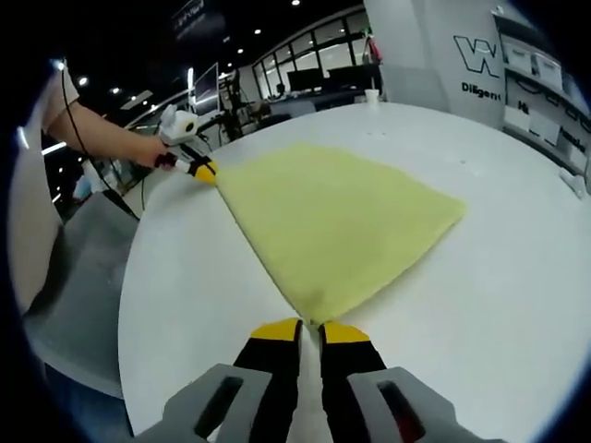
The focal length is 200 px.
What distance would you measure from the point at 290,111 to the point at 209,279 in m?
2.66

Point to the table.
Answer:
(517, 268)

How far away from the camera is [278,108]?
7.962 ft

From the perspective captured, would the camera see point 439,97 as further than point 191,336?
Yes

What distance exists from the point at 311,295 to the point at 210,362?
0.10 metres

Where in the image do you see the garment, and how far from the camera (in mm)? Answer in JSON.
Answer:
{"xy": [337, 217], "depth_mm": 203}

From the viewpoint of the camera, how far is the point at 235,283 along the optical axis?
6.73 inches

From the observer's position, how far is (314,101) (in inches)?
73.06

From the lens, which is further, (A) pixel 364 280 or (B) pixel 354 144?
(B) pixel 354 144

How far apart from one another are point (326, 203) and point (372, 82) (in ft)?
8.68

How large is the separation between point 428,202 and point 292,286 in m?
0.18

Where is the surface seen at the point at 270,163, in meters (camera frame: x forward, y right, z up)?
(0.357, -0.070, 0.129)

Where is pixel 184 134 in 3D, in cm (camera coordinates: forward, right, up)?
(29.9, -24.3, 19.2)

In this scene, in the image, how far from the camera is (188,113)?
0.956 feet

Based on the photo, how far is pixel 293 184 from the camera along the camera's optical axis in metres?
0.28

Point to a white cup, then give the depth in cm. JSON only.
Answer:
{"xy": [370, 95], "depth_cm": 73.9}

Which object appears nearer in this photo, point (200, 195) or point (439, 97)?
point (200, 195)

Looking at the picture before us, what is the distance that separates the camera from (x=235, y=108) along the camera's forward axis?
2.55 m

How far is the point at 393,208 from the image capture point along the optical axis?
0.20m

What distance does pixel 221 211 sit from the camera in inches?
10.86
